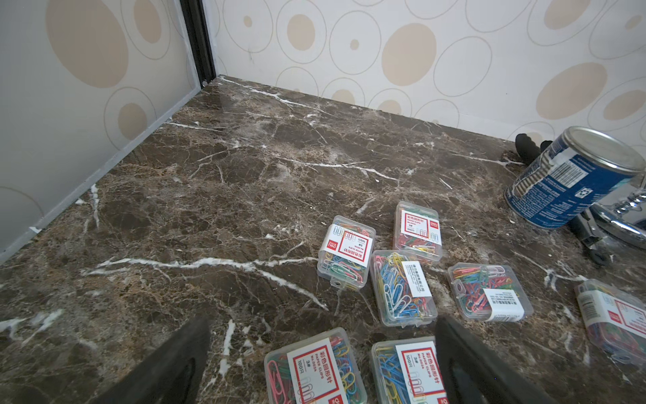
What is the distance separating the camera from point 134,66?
1.225 ft

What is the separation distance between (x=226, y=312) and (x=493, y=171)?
48.0 cm

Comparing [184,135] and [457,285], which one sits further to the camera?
[184,135]

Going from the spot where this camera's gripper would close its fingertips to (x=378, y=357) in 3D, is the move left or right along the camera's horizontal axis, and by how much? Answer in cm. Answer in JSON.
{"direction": "right", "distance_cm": 4.8}

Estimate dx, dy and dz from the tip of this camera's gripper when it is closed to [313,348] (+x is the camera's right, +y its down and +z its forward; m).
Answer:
(-0.006, 0.060, 0.085)

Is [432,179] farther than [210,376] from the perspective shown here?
Yes

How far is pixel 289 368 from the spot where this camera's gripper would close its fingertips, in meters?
0.105

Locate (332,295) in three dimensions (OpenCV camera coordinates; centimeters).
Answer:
(1.3, 9.2, 23.5)

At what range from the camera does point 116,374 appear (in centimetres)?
17.4

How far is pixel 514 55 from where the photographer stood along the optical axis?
434mm

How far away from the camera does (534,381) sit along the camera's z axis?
0.690 ft

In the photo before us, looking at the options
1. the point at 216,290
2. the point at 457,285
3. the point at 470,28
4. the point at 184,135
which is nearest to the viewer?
the point at 216,290

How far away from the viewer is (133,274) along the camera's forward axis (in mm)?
221

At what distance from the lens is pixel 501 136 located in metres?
0.537

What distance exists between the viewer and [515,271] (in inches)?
11.19

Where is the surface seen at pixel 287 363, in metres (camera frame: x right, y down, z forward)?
(-0.025, 0.117, 0.174)

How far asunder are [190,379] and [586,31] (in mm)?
690

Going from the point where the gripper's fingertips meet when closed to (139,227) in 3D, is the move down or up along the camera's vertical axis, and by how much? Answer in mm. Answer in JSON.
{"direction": "up", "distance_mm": 23}

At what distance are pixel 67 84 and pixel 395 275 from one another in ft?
1.498

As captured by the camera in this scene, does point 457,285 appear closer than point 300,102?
Yes

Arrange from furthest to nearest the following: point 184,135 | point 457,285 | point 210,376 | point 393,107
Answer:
point 393,107
point 184,135
point 457,285
point 210,376

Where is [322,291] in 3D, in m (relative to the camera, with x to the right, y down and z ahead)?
(0.002, 0.088, 0.236)

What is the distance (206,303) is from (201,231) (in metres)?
0.080

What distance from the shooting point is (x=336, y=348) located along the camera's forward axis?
0.184m

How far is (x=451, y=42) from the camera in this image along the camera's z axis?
0.437 meters

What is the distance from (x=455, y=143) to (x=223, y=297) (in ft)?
1.571

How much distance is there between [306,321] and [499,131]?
1.967 feet
